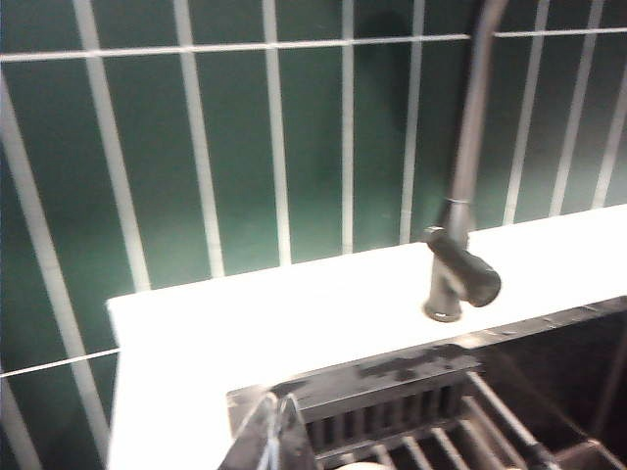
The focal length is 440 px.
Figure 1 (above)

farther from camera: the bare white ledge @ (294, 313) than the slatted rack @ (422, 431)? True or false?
True.

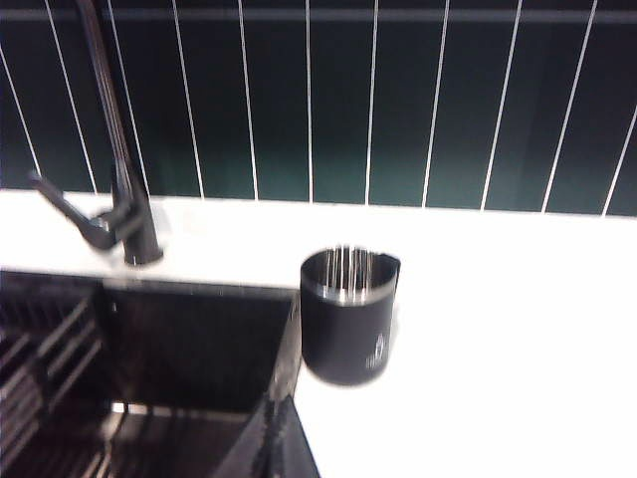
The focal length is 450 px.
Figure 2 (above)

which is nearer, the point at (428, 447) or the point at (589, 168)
The point at (428, 447).

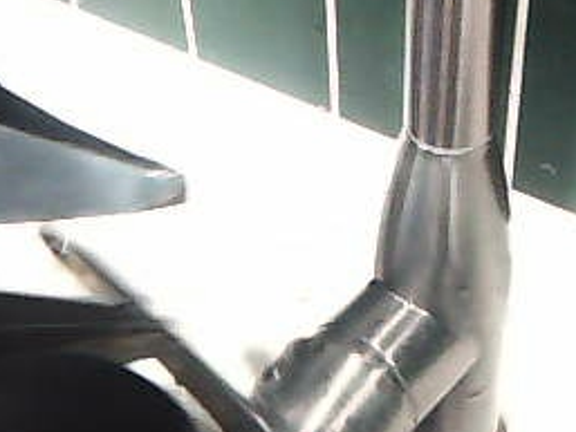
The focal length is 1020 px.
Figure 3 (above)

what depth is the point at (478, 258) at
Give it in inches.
11.0 in.

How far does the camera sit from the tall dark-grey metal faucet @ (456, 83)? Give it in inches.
9.5 in.

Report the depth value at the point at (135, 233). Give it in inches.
17.6 in.

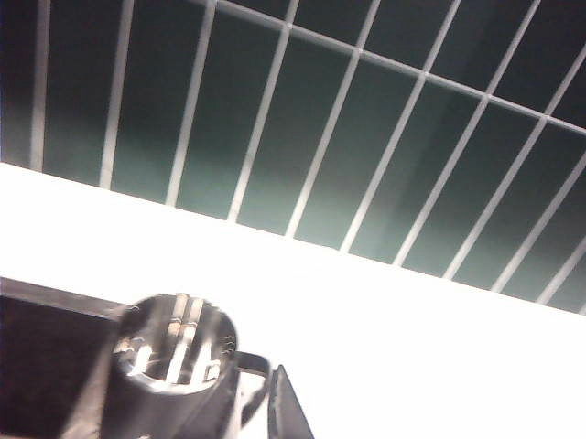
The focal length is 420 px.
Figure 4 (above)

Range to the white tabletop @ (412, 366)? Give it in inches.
19.4 in.

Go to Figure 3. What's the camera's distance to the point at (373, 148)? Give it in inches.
15.6 in.

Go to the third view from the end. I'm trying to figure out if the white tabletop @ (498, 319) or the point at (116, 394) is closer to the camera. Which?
The white tabletop @ (498, 319).

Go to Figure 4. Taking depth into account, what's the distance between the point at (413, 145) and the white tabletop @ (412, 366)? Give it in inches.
10.2 in.

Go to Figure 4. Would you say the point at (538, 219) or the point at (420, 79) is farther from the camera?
The point at (538, 219).

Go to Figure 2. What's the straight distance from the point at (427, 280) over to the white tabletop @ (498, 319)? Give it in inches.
3.8 in.

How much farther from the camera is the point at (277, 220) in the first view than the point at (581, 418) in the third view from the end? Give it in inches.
4.4 in.

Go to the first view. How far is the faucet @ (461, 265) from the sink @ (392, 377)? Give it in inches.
4.9 in.

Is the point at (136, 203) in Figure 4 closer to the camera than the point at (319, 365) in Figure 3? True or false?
False.

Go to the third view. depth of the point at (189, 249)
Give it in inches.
17.2 in.

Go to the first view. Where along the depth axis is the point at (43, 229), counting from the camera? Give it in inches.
16.6 in.

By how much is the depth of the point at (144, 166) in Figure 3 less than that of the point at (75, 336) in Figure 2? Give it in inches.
9.1 in.

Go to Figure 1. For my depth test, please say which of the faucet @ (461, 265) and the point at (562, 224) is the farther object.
The point at (562, 224).

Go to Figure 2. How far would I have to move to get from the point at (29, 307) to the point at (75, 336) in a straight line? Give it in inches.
3.0 in.

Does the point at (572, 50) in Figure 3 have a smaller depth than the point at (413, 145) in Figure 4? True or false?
True.

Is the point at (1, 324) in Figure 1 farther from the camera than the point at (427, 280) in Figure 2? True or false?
False.

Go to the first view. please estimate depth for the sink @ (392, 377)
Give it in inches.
16.5 in.

